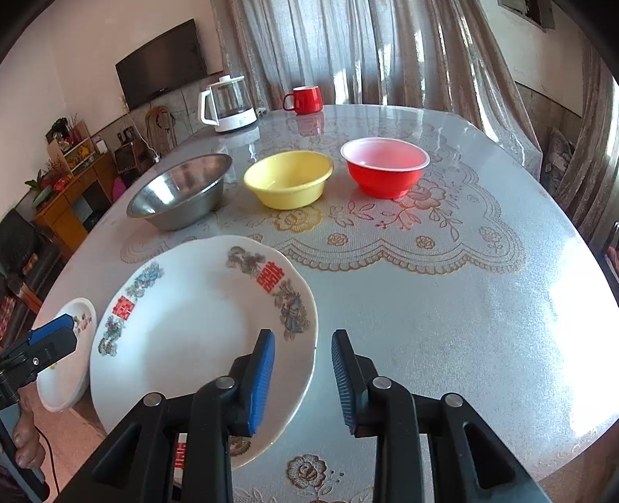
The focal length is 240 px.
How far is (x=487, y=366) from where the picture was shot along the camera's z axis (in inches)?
5.44

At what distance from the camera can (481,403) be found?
0.390ft

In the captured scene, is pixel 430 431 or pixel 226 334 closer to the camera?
pixel 430 431

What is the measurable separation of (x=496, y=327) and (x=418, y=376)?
89 millimetres

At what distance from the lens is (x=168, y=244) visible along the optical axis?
290mm

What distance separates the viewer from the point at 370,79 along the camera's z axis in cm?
142.7

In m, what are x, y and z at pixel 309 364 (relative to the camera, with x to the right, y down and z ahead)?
(0.000, 0.063, 0.126)

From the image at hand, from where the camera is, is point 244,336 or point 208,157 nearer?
point 244,336

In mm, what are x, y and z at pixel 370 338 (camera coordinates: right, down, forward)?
(47, 66, 174)

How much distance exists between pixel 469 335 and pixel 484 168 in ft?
1.201

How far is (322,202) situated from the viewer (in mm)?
307

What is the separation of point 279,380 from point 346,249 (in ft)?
0.488

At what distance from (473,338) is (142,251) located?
403mm

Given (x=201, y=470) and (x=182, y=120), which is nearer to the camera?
(x=201, y=470)

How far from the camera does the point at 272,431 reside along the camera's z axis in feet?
0.323

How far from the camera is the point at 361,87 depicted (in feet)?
4.902

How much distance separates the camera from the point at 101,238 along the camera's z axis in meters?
0.350
